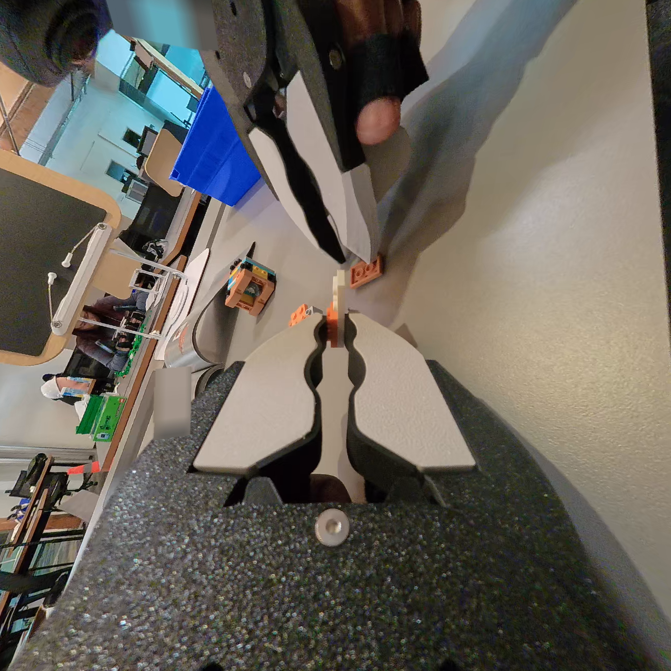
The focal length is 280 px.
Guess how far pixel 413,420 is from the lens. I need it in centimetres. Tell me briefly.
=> 7.4 centimeters from the camera.
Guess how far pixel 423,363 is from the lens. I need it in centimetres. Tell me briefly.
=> 9.4 centimeters from the camera.
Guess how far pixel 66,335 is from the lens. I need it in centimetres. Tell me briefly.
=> 48.7 centimeters from the camera.
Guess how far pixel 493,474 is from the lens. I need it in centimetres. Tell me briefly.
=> 6.2 centimeters from the camera.
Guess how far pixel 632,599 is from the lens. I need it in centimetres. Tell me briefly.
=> 6.9 centimeters from the camera.
